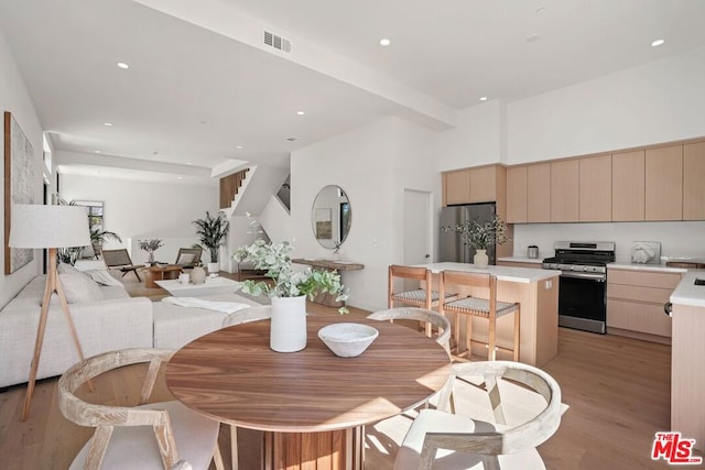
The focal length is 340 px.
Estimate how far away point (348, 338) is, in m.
1.31
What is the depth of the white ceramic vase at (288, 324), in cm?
135.8
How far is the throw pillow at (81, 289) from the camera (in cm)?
293.9
